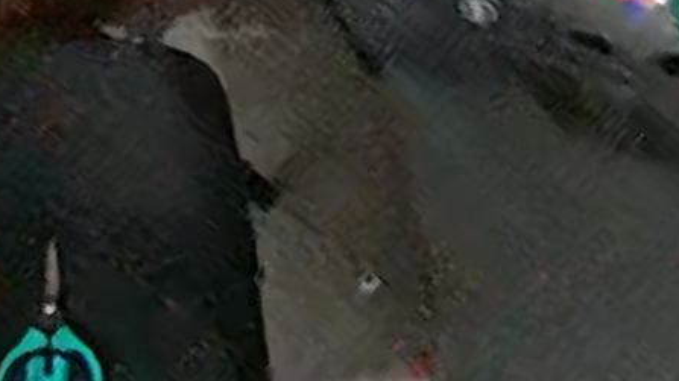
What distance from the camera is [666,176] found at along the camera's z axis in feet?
1.745

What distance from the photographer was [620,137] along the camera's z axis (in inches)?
20.84

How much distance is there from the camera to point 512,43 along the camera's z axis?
53.2 cm

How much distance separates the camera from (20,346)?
0.884 metres

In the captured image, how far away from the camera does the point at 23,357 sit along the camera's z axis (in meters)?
0.873

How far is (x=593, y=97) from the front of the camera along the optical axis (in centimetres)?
52.8

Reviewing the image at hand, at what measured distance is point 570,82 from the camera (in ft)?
1.724

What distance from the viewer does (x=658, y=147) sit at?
0.527m
